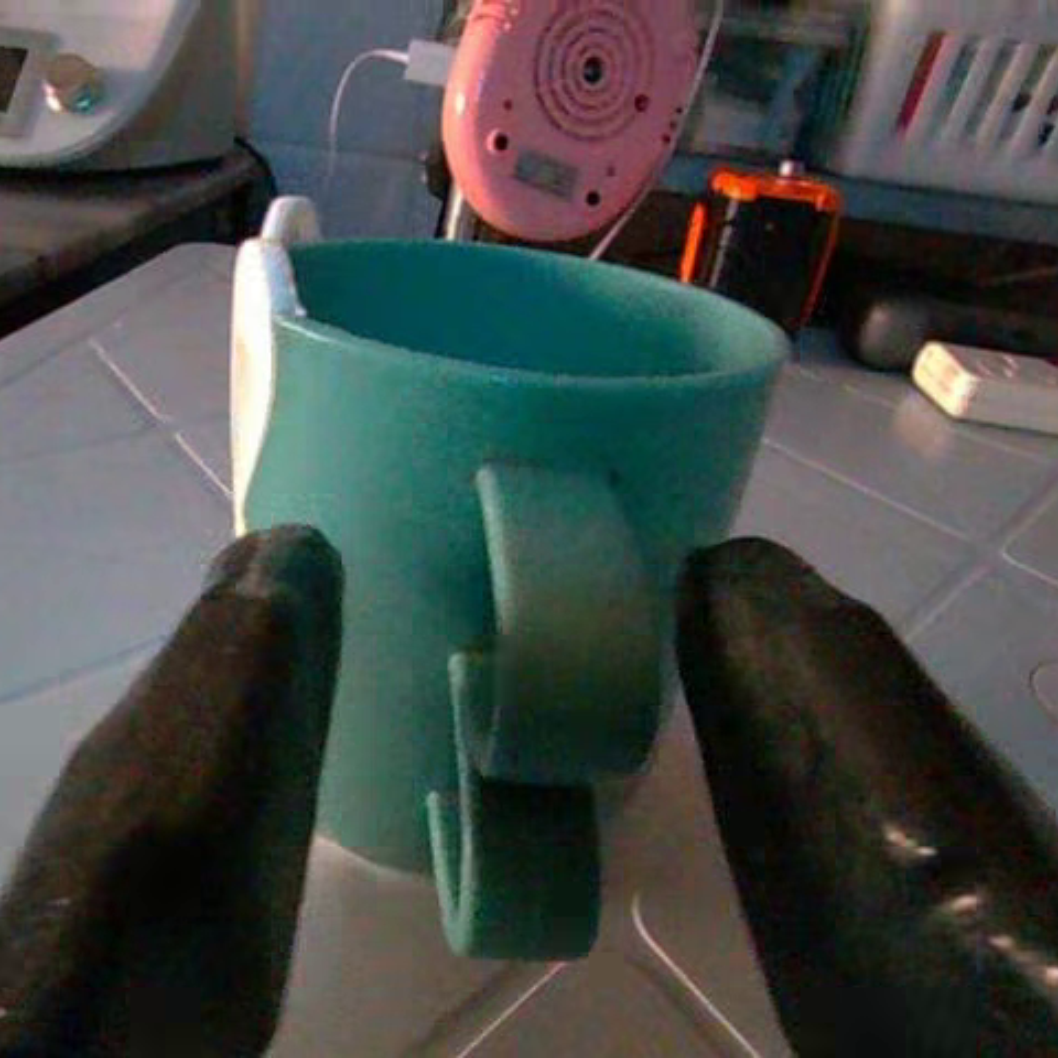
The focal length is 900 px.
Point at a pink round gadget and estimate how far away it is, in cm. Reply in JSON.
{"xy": [567, 89], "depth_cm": 45.6}
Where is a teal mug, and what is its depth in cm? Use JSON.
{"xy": [512, 430], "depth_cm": 10.6}
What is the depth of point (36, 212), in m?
0.549
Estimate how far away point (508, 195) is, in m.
0.469
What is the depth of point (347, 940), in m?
0.137
